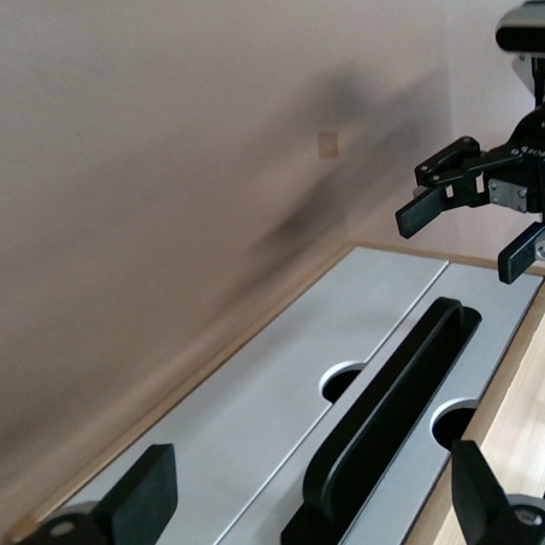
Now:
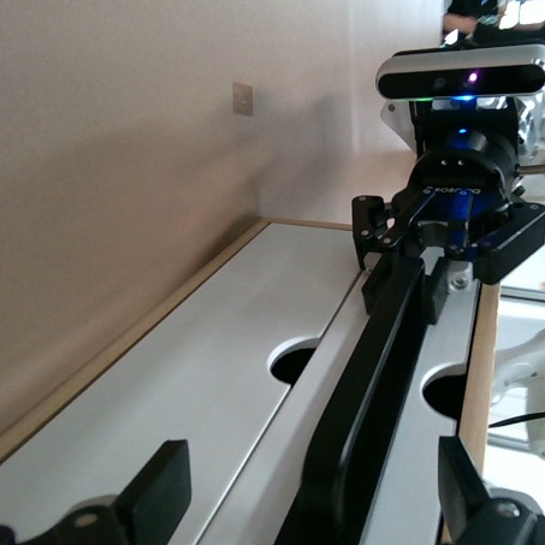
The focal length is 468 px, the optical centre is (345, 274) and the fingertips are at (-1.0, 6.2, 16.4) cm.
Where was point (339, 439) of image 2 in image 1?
[336, 452]
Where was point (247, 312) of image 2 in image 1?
[317, 334]
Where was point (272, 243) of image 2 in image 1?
[355, 267]
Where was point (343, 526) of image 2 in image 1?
[333, 522]
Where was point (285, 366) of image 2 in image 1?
[334, 386]
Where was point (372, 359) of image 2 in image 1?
[387, 383]
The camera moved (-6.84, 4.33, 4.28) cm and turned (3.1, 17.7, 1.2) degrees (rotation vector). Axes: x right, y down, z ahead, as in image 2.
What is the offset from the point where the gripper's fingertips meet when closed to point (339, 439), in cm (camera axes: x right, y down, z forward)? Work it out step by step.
In image 1: (336, 452)
Lens distortion: small
Corrected for the turn = (336, 452) rotated by (-3.1, -17.7, -1.2) degrees = (188, 494)
Shift in x = 188 - 339 = -151 px
Pixels from centre = 188 - 345 = -157 px
Depth = (focal length * move right - pixels from centre * move ahead) / shift = (468 * (-6.84) - (-157) * 4.28) / (-151) = (-3201.12 - (-671.96)) / (-151) = -2529.16 / (-151) = 16.7 cm
Right of the camera = (x - centre x) * depth / focal length = (339 - 345) * 16.7 / 468 = -0.2 cm
Down from the camera = (y - centre y) * depth / focal length = (439 - 274) * 16.7 / 468 = 5.9 cm
Offset = (right, down, depth) - fingertips = (-0.2, 5.9, 16.7) - (-1.0, 6.2, 16.4) = (0.8, -0.3, 0.3) cm
Between the fingers? yes
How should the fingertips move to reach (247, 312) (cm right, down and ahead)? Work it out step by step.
In image 1: (317, 334)
Lens distortion: small
Corrected for the turn = (317, 334) rotated by (-3.1, -17.7, -1.2) degrees = (165, 368)
Shift in x = 165 - 247 = -82 px
Pixels from centre = 165 - 345 = -180 px
Depth = (focal length * move right - pixels from centre * move ahead) / shift = (468 * (-6.84) - (-180) * 4.28) / (-82) = (-3201.12 - (-770.4)) / (-82) = -2430.72 / (-82) = 29.6 cm
Right of the camera = (x - centre x) * depth / focal length = (247 - 345) * 29.6 / 468 = -6.2 cm
Down from the camera = (y - centre y) * depth / focal length = (312 - 274) * 29.6 / 468 = 2.4 cm
Offset = (right, down, depth) - fingertips = (-6.2, 2.4, 29.6) - (-1.0, 6.2, 16.4) = (-5.2, -3.8, 13.2) cm
Between the fingers? no
